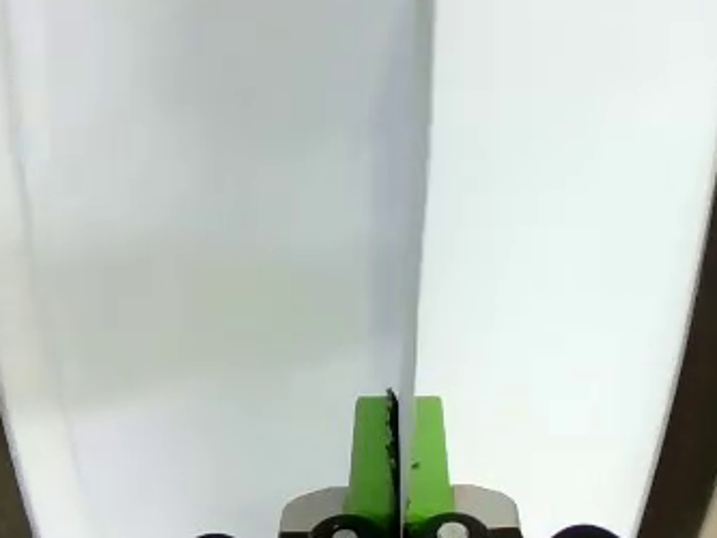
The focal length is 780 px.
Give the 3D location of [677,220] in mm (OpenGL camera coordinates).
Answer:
(111, 16, -254)

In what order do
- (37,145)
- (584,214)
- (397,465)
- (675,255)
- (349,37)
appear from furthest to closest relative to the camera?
1. (675,255)
2. (584,214)
3. (349,37)
4. (37,145)
5. (397,465)

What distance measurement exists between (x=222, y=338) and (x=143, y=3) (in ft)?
0.271

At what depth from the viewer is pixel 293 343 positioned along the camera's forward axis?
19.9cm

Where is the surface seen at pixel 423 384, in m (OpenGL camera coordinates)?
(0.019, -0.033, -0.222)

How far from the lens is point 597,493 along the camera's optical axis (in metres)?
0.297

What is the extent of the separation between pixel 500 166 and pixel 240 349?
0.276 feet

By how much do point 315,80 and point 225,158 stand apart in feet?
0.089

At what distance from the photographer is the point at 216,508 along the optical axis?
8.20 inches

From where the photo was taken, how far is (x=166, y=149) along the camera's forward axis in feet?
0.534

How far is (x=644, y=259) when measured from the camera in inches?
9.94

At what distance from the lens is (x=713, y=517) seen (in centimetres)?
38.8

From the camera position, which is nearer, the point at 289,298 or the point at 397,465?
the point at 397,465

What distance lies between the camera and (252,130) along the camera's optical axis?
0.170 meters

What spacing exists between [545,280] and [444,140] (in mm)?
63

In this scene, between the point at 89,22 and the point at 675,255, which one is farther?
the point at 675,255

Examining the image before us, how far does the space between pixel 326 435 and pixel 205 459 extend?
36 mm

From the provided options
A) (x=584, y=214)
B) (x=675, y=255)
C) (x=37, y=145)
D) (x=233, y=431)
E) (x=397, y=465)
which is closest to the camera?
(x=397, y=465)

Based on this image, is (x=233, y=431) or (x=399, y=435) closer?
(x=399, y=435)

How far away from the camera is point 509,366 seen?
0.238 m

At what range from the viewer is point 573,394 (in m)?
0.261

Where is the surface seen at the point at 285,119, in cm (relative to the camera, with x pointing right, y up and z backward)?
(-1.7, 3.4, -17.3)
